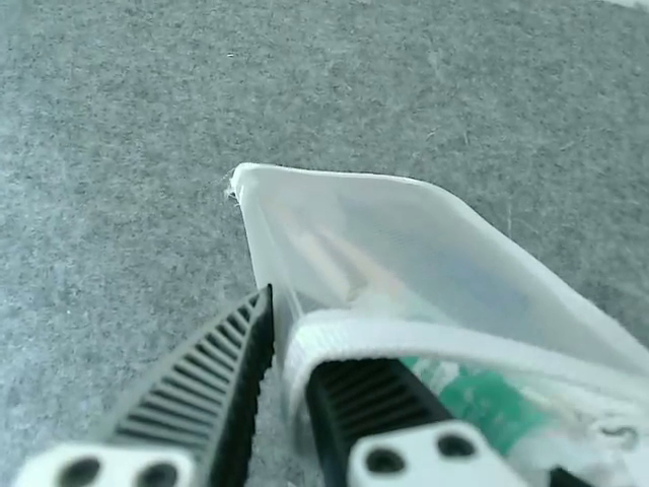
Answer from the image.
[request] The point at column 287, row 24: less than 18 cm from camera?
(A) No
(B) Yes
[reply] (A)
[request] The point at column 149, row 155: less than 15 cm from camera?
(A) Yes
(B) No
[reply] (B)
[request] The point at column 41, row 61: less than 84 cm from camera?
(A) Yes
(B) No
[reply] (A)
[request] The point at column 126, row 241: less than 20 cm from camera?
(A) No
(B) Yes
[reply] (A)
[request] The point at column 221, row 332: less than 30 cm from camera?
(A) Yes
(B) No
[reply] (A)
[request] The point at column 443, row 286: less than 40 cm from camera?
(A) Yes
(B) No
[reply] (A)
